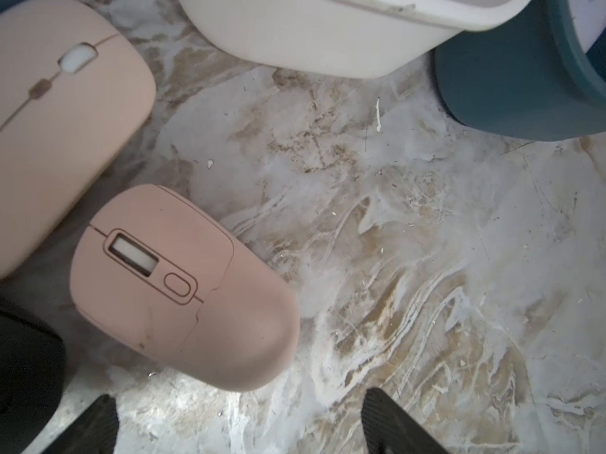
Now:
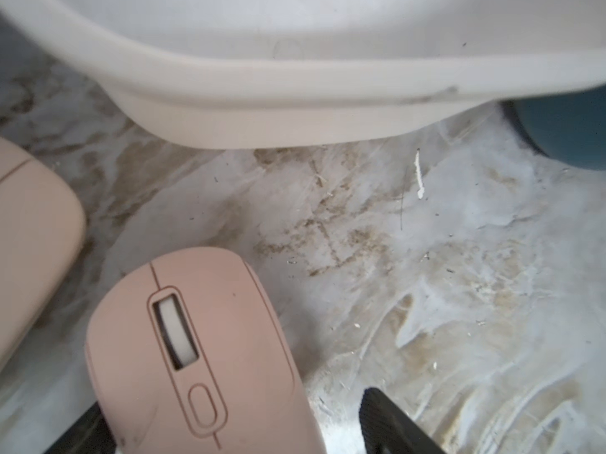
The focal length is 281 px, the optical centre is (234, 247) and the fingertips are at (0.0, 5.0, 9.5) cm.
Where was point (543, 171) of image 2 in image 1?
[451, 129]
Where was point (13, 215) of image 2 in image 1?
[111, 69]
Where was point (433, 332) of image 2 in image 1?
[382, 226]
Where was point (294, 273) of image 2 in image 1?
[294, 168]
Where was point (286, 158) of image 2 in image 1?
[294, 84]
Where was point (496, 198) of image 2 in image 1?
[423, 141]
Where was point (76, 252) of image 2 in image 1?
[144, 119]
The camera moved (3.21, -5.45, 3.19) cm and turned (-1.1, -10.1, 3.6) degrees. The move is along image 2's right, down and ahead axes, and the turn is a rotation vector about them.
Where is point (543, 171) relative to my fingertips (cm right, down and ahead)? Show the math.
In image 1: (451, 129)
Lens distortion: small, but non-square pixels can throw off triangulation
Depth: about 12.3 cm
Right of the camera = (x - centre x) * depth / focal length = (543 - 234) * 12.3 / 281 = 13.5 cm
Down from the camera = (y - centre y) * depth / focal length = (171 - 247) * 12.3 / 281 = -3.3 cm
Offset = (right, down, depth) - fingertips = (13.5, -3.3, 12.3) - (0.0, 5.0, 9.5) = (13.5, -8.3, 2.8) cm
Between the fingers? no
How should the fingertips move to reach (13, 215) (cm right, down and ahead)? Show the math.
In image 1: (111, 69)
Lens distortion: small
Without the rotation = (111, 69) rotated by (1.1, 10.1, -3.6) degrees = (155, 79)
Parallax in x = 155 - 13 = 142 px
Pixels from centre = 155 - 234 = -79 px
Depth = (focal length * move right - pixels from centre * move ahead) / parallax = (281 * 3.21 - (-79) * 3.19) / 142 = (902.01 - (-252.01)) / 142 = 1154.02 / 142 = 8.1 cm
Right of the camera = (x - centre x) * depth / focal length = (13 - 234) * 8.1 / 281 = -6.4 cm
Down from the camera = (y - centre y) * depth / focal length = (215 - 247) * 8.1 / 281 = -0.9 cm
Offset = (right, down, depth) - fingertips = (-6.4, -0.9, 8.1) - (0.0, 5.0, 9.5) = (-6.4, -5.9, -1.4) cm
Between the fingers? no
